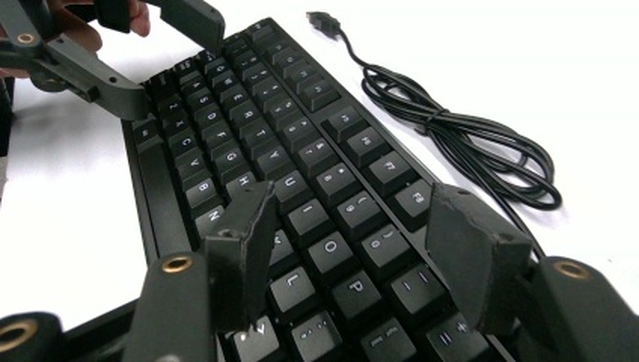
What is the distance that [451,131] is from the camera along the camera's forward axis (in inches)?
6.52

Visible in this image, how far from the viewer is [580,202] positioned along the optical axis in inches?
5.49

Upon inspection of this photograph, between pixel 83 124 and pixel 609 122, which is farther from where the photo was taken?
pixel 83 124

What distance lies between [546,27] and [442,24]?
0.209 feet

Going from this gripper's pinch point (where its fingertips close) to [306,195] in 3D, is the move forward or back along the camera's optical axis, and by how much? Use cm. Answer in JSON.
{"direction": "forward", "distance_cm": 3.3}

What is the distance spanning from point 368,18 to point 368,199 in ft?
0.591

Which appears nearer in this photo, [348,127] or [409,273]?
[409,273]

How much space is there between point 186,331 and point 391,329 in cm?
7.8

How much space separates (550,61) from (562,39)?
0.88 inches

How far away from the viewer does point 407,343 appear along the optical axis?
10.4 cm

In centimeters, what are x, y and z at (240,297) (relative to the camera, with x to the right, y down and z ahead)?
(-1.6, 2.3, 6.5)

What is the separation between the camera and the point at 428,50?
0.218 metres

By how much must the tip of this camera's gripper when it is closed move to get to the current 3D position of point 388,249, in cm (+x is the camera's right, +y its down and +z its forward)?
(1.7, 1.9, 1.0)

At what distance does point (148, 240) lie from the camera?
15.6cm

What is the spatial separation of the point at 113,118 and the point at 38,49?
0.352 feet

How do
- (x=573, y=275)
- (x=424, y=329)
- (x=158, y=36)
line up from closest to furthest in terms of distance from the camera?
(x=573, y=275) → (x=424, y=329) → (x=158, y=36)

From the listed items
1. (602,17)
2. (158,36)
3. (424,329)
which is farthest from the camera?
(158,36)

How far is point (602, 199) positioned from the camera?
0.139 metres

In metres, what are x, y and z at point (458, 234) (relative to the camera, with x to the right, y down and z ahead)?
(0.034, 0.013, 0.080)

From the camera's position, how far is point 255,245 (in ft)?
0.233

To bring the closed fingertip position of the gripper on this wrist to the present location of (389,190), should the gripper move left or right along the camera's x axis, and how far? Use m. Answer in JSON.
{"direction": "right", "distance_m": 0.021}

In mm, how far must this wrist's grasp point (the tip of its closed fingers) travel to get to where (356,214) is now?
23

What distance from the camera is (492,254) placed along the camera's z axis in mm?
67

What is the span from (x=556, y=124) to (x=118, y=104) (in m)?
0.215

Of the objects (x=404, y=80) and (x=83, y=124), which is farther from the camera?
(x=83, y=124)

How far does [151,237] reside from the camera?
0.513 feet

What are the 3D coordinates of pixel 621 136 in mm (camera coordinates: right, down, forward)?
(143, -21, 154)
